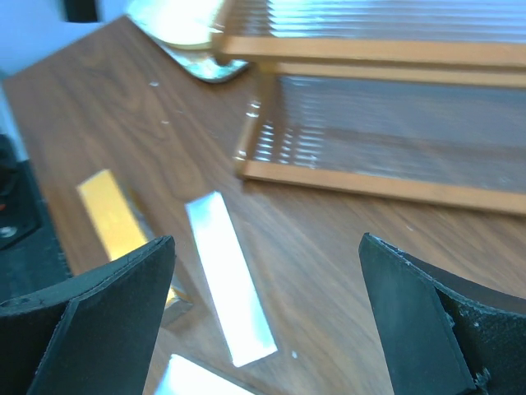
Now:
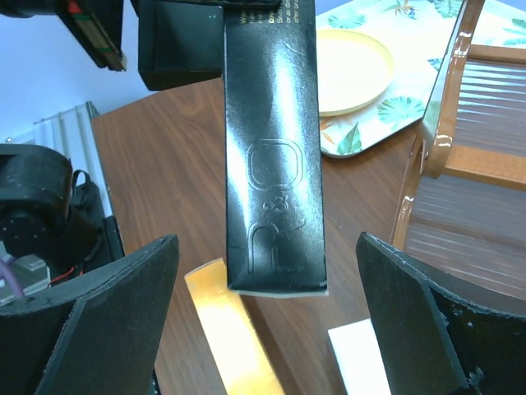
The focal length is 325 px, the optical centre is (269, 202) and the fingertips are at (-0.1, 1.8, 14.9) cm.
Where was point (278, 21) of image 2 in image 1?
out of view
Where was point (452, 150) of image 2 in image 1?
[228, 36]
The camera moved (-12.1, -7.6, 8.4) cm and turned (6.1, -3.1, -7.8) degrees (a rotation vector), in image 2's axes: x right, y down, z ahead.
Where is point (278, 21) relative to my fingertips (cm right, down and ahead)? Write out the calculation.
In image 1: out of view, so can't triangulate
Depth ~ 13.1 cm
Right of the camera = (x - centre x) * depth / focal length = (278 - 269) * 13.1 / 325 = 0.4 cm
Down from the camera = (y - centre y) * depth / focal length = (21 - 202) * 13.1 / 325 = -7.3 cm
Offset = (right, down, depth) - fingertips = (0.4, -7.3, 13.1) - (-0.1, 1.8, 14.9) = (0.5, -9.1, -1.8) cm
Would the fingertips close on that exact spot? no
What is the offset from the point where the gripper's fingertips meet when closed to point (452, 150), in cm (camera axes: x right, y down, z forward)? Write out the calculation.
In image 1: (228, 36)
Lens distortion: small
Corrected for the turn = (228, 36) rotated by (-6.1, 3.1, 7.8) degrees = (267, 75)
Shift in x = 267 - 452 = -185 px
Pixels from centre = 267 - 269 = -2 px
Depth = (focal length * move right - pixels from centre * move ahead) / shift = (325 * (-12.1) - (-2) * 8.4) / (-185) = (-3932.5 - (-16.8)) / (-185) = -3915.7 / (-185) = 21.2 cm
Right of the camera = (x - centre x) * depth / focal length = (452 - 269) * 21.2 / 325 = 11.9 cm
Down from the camera = (y - centre y) * depth / focal length = (150 - 202) * 21.2 / 325 = -3.4 cm
Offset = (right, down, depth) - fingertips = (11.9, -3.4, 21.2) - (-0.1, 1.8, 14.9) = (12.0, -5.2, 6.3) cm
Would the fingertips close on that exact spot? no
